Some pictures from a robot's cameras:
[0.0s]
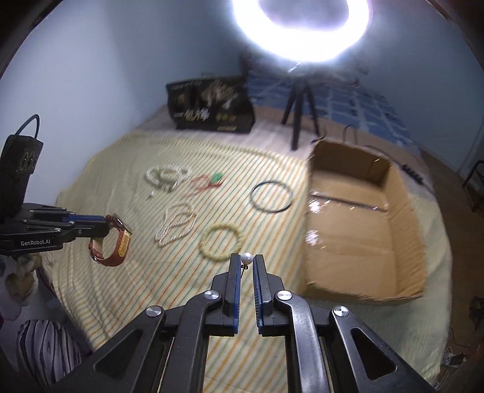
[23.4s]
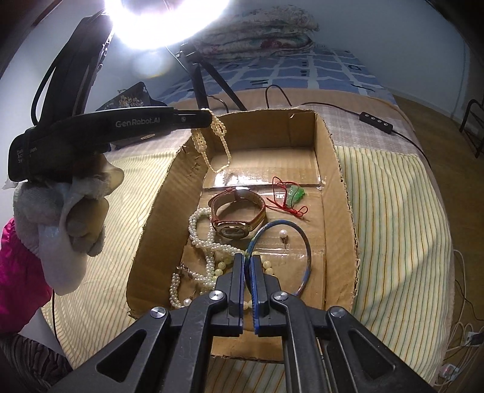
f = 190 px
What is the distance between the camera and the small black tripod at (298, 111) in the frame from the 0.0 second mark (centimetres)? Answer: 35.7 centimetres
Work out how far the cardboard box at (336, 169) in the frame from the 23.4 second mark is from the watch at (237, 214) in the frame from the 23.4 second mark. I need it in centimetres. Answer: 11.9 centimetres
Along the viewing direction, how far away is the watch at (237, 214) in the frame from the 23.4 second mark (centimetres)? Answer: 21.5 centimetres
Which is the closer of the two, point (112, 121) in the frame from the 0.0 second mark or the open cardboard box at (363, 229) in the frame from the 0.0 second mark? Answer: The open cardboard box at (363, 229) in the frame from the 0.0 second mark
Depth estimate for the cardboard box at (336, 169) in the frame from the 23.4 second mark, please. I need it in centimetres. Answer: 15.4 centimetres
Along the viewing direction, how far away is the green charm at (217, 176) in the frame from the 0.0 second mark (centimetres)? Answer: 34.2 centimetres
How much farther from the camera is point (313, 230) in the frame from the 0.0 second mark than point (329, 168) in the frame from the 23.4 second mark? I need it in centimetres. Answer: 8.0 centimetres
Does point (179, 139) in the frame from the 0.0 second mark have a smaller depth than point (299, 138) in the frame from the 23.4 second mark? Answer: No
